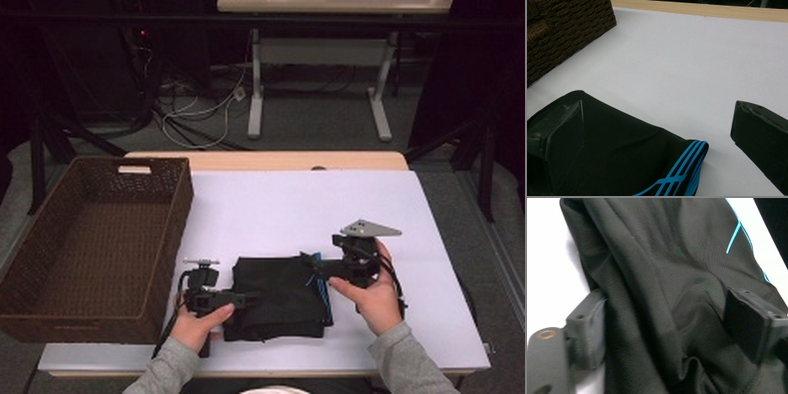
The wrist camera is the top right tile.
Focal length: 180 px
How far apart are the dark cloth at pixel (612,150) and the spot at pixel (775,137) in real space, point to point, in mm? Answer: 148 mm
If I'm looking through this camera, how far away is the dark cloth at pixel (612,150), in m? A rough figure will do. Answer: Its depth is about 0.18 m.
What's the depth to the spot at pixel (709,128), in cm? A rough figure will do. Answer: Close to 20 cm.
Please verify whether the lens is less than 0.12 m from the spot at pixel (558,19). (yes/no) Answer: No
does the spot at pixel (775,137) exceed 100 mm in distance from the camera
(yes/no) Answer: No
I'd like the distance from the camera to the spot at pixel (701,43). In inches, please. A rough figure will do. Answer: The spot at pixel (701,43) sits about 12 in away.
